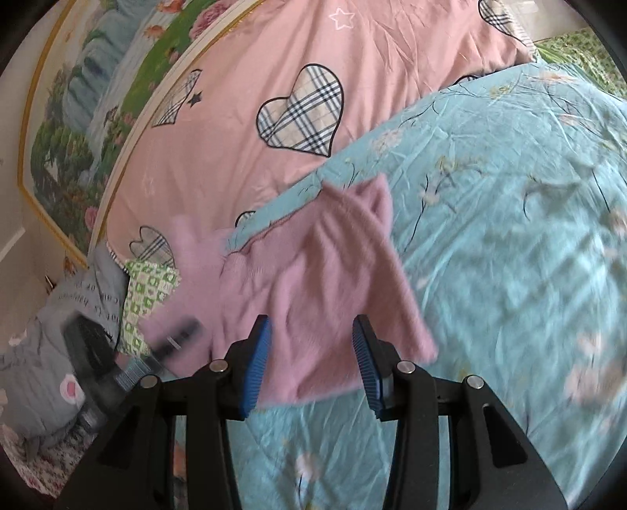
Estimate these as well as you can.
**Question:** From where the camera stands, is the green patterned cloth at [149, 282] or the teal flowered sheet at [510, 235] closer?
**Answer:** teal flowered sheet

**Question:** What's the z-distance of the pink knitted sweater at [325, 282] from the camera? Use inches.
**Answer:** 9.7

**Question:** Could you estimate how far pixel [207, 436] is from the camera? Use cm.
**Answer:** 4.6

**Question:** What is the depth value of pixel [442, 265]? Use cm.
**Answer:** 18.4

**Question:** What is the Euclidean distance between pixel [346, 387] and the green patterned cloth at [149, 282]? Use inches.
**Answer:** 27.7

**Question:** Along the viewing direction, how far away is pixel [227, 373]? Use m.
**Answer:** 0.072

